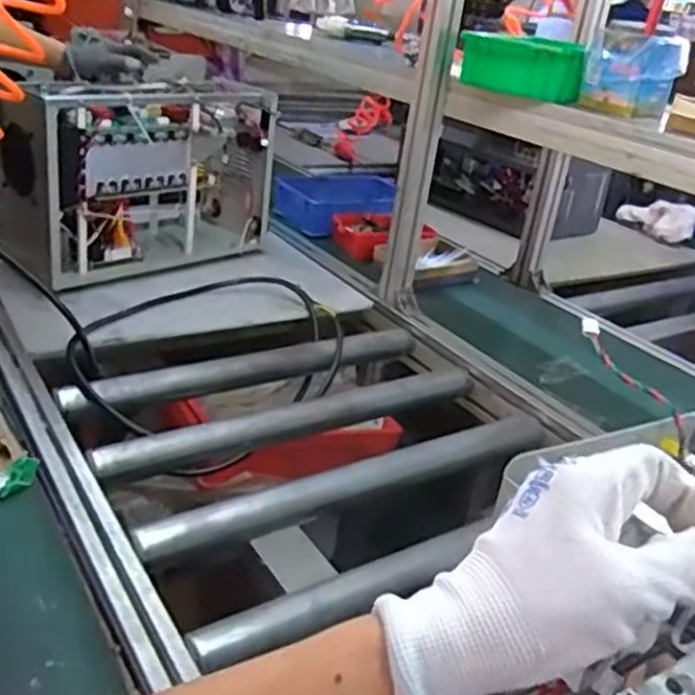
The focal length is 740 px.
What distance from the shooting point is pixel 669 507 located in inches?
12.08

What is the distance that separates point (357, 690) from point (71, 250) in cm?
111.1

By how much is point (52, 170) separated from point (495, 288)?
856 mm

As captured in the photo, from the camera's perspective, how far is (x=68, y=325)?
1089mm

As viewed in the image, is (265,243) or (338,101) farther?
(338,101)

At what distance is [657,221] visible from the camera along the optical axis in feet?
6.635

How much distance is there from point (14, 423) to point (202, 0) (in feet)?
5.755

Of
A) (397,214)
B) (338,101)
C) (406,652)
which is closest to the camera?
(406,652)

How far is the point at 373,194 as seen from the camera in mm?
1834

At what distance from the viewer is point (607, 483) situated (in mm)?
291

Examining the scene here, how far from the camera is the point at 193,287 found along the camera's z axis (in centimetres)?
132.0

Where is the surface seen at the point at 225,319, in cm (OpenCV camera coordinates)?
(-20.7, -4.8, 126.0)

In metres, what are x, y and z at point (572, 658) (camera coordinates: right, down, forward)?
(0.080, 0.110, 0.271)

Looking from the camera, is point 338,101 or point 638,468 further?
point 338,101

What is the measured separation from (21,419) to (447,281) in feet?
2.814

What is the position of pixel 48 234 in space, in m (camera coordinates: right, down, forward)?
(-0.473, -0.179, 1.164)

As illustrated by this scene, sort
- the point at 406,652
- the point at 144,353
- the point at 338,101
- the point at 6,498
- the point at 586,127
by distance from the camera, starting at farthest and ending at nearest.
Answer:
the point at 338,101, the point at 144,353, the point at 586,127, the point at 6,498, the point at 406,652

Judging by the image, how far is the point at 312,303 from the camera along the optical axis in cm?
128.3

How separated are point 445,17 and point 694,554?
3.415 ft

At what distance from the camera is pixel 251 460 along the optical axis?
46.45 inches

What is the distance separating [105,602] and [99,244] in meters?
0.779

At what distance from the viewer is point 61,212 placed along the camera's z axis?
1.182m

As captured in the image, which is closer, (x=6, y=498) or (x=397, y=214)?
(x=6, y=498)
